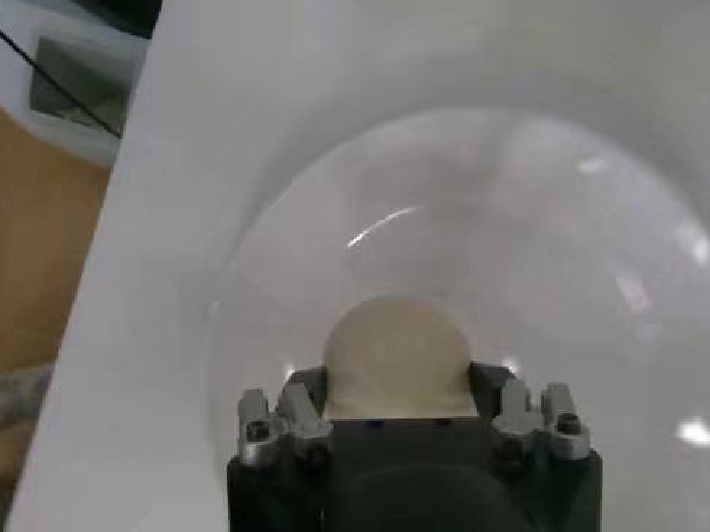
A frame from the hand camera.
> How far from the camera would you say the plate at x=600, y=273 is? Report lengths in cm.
27.8cm.
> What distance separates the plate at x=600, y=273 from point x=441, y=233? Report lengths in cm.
10.0cm.
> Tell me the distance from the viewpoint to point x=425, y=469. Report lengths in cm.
13.3cm.
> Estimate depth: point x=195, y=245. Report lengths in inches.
11.8in.
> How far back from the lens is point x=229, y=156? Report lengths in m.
0.299m.
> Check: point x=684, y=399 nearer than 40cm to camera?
Yep.
